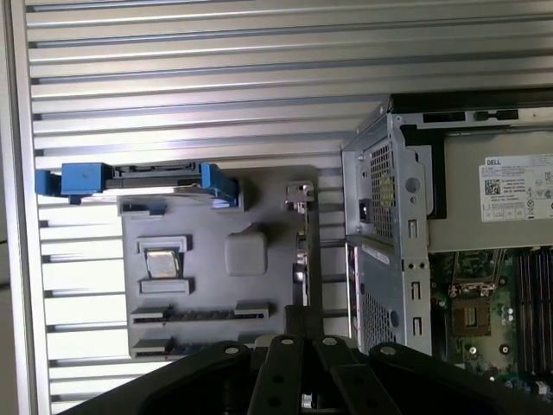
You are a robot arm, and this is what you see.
### What distance separates the point at [432, 98] from the camera (cm)? No need to be exact. Leave out the unit.
21

### what is the distance from camera to the point at [56, 239] minus the distance to the point at [449, 182]
[cm] No need to be exact. Leave out the unit.
16

### What's the camera's distance to the point at [242, 203] (cm)? No need to be exact. Leave out the unit.
33

### So how far away from us is the point at [188, 192] in this picture (cm)? No need to be exact. Leave out the unit.
24

### Work out how far the point at [432, 226] is from the camera's viewpoint. [cm] No need to be exact. Leave out the unit.
22

### What's the depth to the point at [390, 80] (cm)? No need to be exact. Leave out the unit.
37

